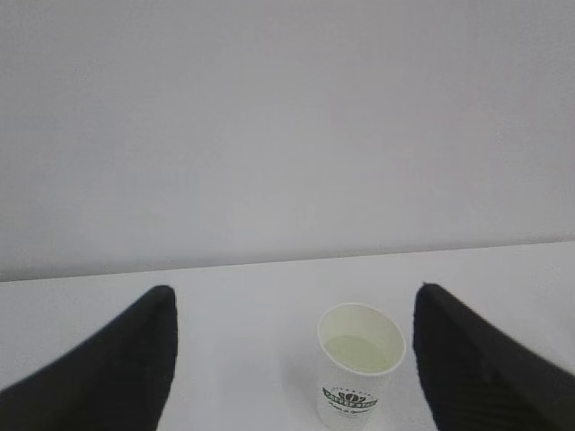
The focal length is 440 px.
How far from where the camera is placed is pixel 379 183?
660 millimetres

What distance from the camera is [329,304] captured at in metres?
0.611

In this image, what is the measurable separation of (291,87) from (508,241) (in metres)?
0.500

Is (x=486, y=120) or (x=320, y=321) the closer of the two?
(x=320, y=321)

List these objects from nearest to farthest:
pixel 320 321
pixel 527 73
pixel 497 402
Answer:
pixel 497 402 → pixel 320 321 → pixel 527 73

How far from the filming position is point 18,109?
1.648ft

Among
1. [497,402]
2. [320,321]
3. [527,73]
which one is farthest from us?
[527,73]

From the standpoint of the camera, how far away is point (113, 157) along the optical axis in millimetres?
557

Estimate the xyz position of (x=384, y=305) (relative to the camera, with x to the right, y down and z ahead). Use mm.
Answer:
(135, 146, 618)

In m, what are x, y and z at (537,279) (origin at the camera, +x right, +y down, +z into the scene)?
(0.391, 0.123, 0.697)

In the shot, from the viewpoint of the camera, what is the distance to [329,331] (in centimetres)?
45.4

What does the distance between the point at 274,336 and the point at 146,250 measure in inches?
9.24

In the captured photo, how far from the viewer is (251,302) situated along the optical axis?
603mm

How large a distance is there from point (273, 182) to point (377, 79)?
19.6 cm

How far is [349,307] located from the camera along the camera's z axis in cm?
45.7

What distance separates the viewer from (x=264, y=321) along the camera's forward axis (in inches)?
22.63

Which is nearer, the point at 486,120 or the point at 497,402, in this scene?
the point at 497,402

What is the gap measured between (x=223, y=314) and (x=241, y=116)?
25.7cm

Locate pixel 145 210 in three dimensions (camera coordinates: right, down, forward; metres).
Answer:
(-0.197, 0.013, 0.611)

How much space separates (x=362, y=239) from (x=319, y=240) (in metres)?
0.073

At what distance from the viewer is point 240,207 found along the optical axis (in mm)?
638

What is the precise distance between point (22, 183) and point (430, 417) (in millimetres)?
551

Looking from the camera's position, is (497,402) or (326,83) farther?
(326,83)
